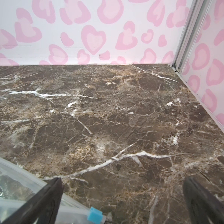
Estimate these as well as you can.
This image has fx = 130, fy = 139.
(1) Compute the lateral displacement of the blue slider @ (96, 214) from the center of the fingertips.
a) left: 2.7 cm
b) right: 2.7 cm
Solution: a)
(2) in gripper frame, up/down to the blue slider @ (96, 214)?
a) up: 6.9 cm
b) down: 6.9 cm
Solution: b)
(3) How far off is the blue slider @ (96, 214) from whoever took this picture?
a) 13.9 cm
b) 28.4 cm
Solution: a)
